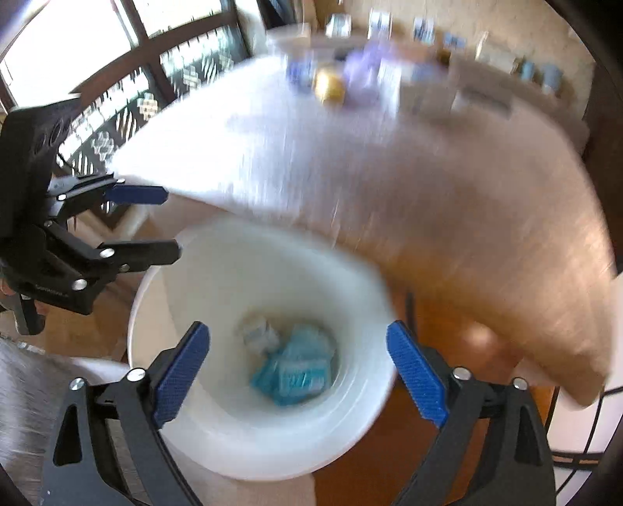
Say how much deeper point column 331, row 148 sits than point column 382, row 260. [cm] around 5.5 cm
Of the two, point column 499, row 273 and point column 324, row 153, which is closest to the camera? point column 499, row 273
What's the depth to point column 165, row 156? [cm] around 24.9 cm
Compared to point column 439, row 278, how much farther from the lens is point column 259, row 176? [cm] around 6.7 cm
